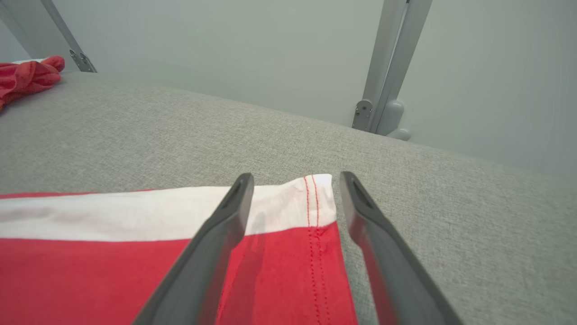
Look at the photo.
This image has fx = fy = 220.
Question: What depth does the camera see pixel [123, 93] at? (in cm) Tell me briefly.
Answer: From the viewpoint of this photo, pixel [123, 93] is 27.9 centimeters away.

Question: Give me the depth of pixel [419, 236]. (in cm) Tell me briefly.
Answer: The estimated depth of pixel [419, 236] from the camera is 14.0 centimeters.

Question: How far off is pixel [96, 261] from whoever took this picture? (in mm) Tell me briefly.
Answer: The z-distance from the camera to pixel [96, 261] is 120 millimeters.

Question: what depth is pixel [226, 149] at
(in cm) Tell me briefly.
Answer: The camera is separated from pixel [226, 149] by 19.9 centimeters.

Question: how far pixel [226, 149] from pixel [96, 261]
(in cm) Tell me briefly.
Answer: A string stretched from pixel [226, 149] to pixel [96, 261] would measure 11.6 centimeters.

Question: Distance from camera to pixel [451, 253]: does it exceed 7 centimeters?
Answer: Yes.

